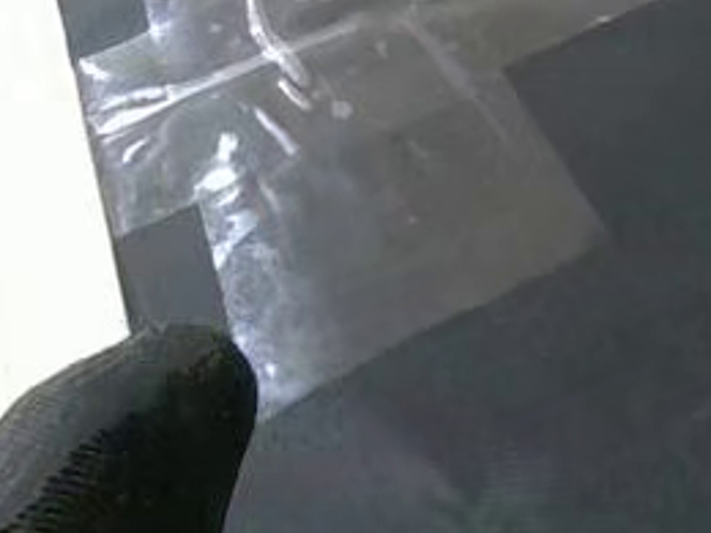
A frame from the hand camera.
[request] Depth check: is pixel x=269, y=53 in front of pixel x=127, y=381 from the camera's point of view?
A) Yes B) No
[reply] B) No
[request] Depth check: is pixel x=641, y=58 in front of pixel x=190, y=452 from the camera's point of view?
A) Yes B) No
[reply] B) No
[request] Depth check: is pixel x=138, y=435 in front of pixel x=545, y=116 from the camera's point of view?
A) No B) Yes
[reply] B) Yes
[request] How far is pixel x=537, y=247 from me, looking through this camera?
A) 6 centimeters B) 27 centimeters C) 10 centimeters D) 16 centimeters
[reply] D) 16 centimeters
